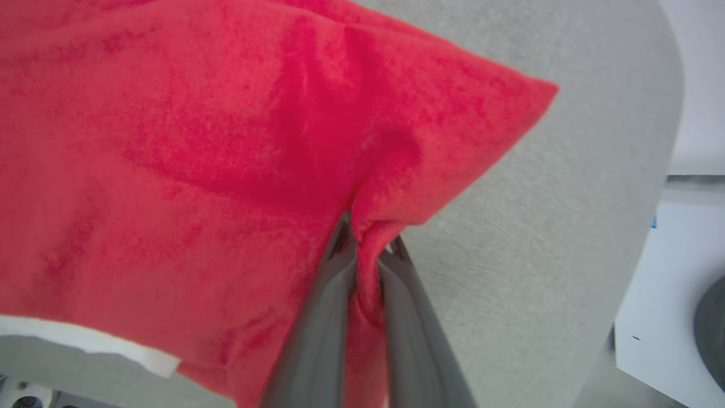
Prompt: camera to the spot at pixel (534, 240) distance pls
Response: 19.8 centimetres.

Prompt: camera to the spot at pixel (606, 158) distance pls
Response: 22.2 centimetres.

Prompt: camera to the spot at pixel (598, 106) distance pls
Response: 21.1 centimetres.

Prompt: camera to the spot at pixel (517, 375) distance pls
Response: 21.8 centimetres.

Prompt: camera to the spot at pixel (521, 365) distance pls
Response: 21.7 centimetres.

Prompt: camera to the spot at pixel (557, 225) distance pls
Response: 20.5 centimetres.

